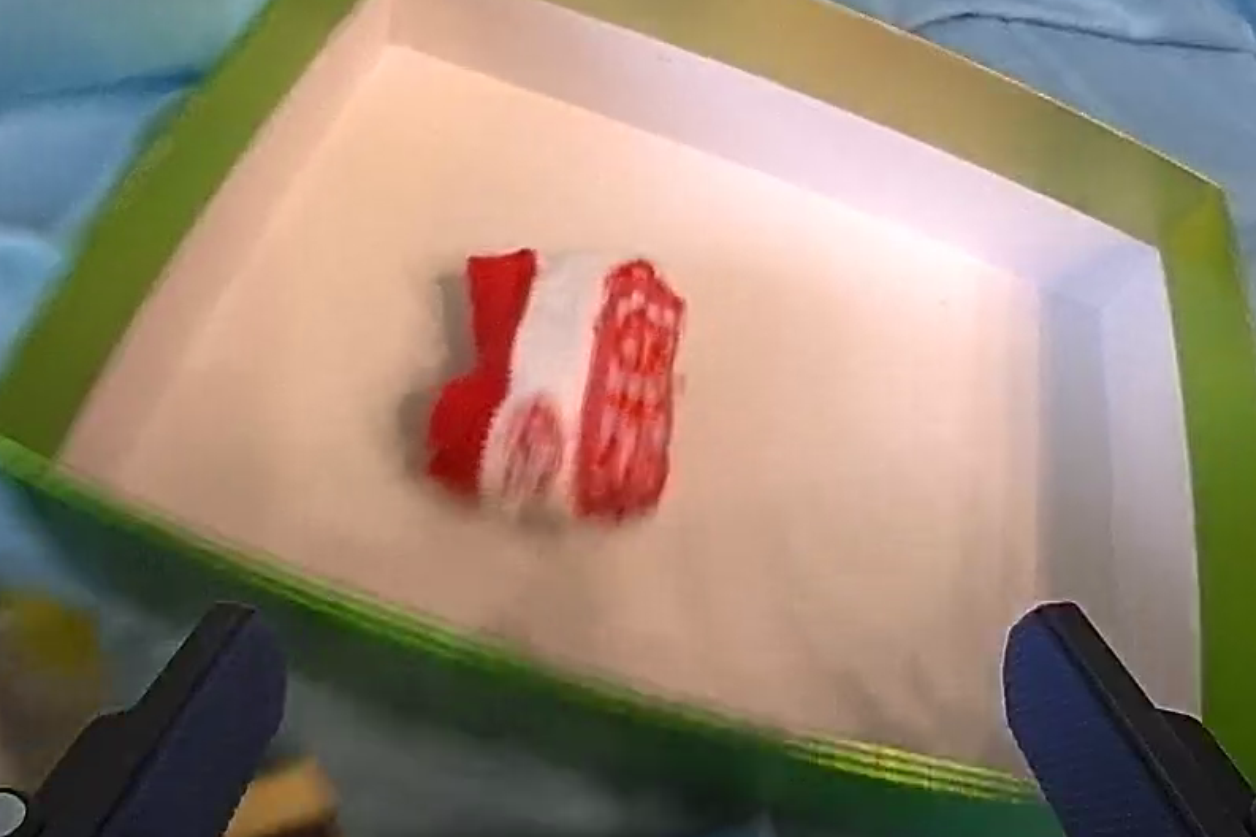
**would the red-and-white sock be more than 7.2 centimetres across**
No.

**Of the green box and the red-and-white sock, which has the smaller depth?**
The red-and-white sock.

